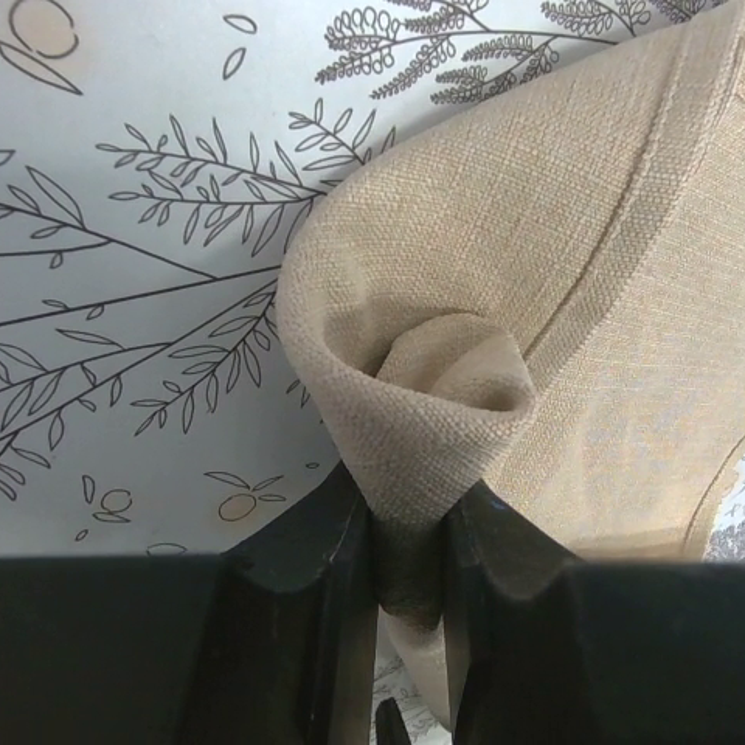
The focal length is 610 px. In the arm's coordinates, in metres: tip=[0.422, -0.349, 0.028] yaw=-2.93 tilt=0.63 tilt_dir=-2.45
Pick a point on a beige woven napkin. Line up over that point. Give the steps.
Beige woven napkin: pixel (567, 298)
Going straight down, the gripper lands at: (396, 437)
Error right in the image ≈ 0.043 m
Error up in the image ≈ 0.032 m
Image right, in the arm's axes = (cos(yaw), sin(yaw)) = (cos(-2.93), sin(-2.93)) = (-0.978, -0.210)
Image up, in the arm's axes = (-sin(yaw), cos(yaw)) = (0.210, -0.978)
Move = error right × image right + error up × image up = 0.043 × (-0.978, -0.210) + 0.032 × (0.210, -0.978) = (-0.035, -0.040) m
Target = tip + move = (0.422, -0.349) + (-0.035, -0.040) = (0.387, -0.389) m
Distance to move = √((-0.035)² + (-0.040)²) = 0.053 m
Lined up before the move (within 0.02 m)? 0.053 ≥ 0.02, so no
